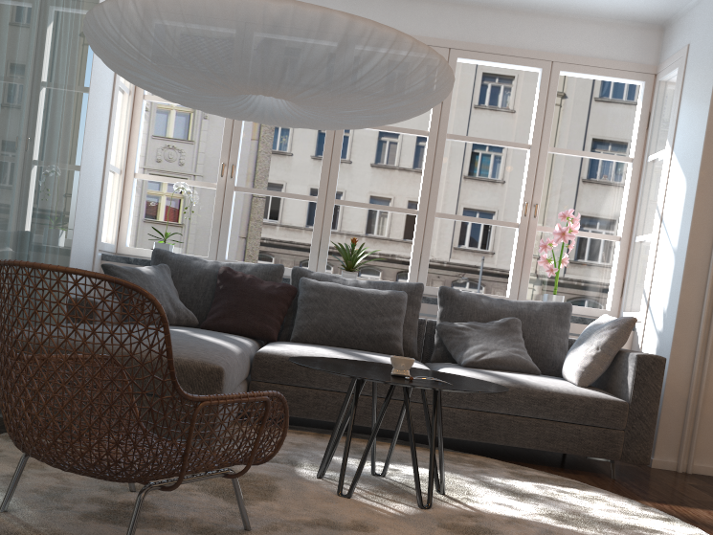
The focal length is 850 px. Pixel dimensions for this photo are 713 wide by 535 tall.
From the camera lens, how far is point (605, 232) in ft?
177

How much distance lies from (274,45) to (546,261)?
3328 mm

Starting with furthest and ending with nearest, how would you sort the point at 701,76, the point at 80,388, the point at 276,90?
the point at 701,76
the point at 276,90
the point at 80,388

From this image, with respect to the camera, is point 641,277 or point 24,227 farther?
point 641,277

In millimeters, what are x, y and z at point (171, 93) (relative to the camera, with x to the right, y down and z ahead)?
(-746, -699, 3461)

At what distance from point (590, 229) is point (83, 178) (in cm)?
5202

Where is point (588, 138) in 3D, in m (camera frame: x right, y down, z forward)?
(14.50, -8.03, 54.93)

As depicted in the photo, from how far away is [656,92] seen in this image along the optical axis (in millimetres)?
5827

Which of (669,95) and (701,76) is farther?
(669,95)

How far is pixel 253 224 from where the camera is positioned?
61.8 m

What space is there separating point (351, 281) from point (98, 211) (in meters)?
1.64

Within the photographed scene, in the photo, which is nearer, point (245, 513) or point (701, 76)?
point (245, 513)

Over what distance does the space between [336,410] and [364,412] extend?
0.14 m

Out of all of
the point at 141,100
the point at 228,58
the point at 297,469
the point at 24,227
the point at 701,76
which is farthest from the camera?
the point at 141,100

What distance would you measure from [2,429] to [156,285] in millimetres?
1523

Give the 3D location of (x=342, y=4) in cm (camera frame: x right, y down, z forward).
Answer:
(-10, -175, 585)

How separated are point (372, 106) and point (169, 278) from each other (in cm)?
217

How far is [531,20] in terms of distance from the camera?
588 centimetres

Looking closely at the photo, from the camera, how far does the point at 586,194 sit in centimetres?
5461

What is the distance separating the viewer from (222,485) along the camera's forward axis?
2938 millimetres

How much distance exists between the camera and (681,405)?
4858mm

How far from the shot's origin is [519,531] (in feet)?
9.44

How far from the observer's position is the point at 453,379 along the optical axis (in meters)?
3.29
